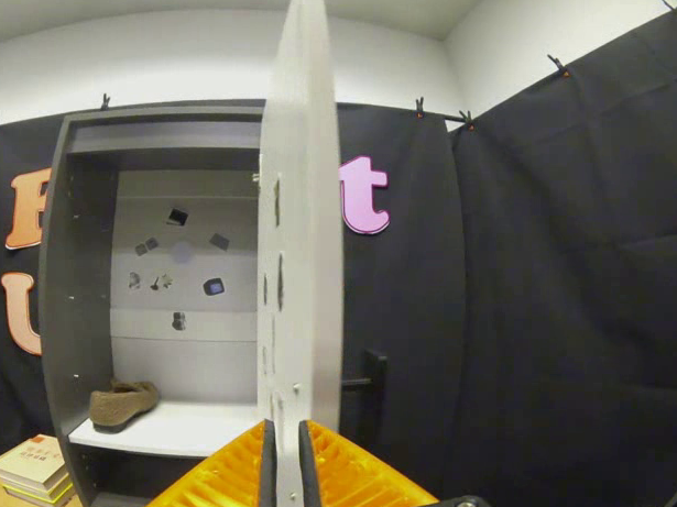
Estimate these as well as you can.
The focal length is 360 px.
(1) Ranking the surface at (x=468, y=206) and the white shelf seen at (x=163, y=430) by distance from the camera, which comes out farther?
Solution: the surface at (x=468, y=206)
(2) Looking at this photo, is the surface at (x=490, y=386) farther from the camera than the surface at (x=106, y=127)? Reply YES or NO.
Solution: YES
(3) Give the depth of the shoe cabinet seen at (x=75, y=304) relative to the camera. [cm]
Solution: ~52.5cm
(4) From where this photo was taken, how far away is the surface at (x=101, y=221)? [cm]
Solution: ~66.1cm
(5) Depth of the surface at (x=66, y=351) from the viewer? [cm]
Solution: ~46.6cm
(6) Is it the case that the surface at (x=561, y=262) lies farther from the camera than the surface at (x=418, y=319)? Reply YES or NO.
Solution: NO
